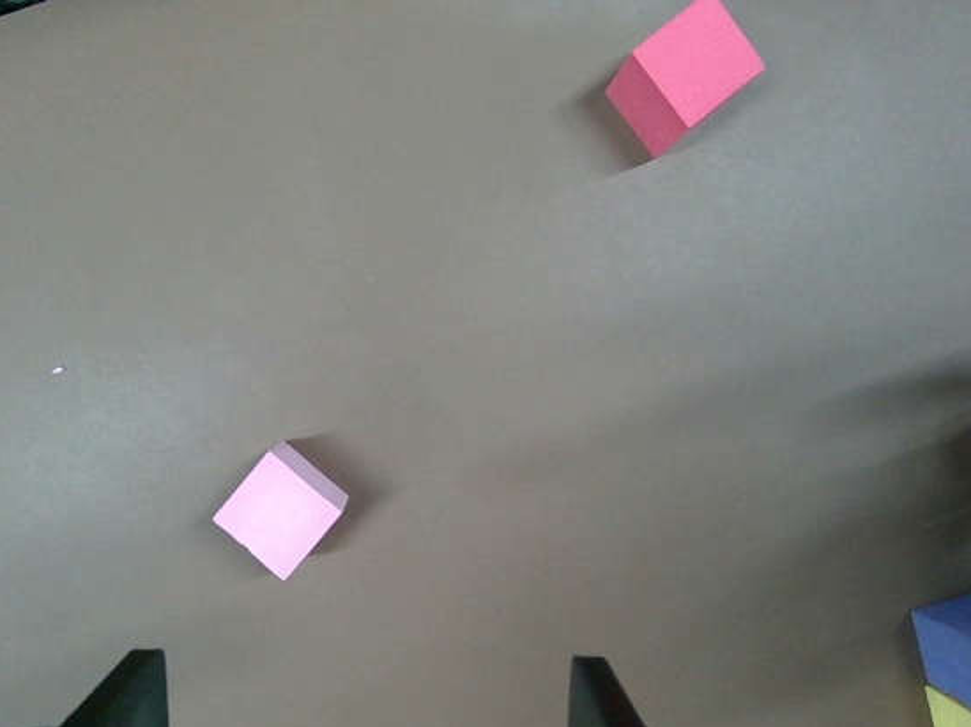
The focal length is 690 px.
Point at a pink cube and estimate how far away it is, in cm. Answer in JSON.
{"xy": [695, 62], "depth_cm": 42.1}
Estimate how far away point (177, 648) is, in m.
0.512
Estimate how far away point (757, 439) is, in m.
0.500
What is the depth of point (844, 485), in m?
0.504
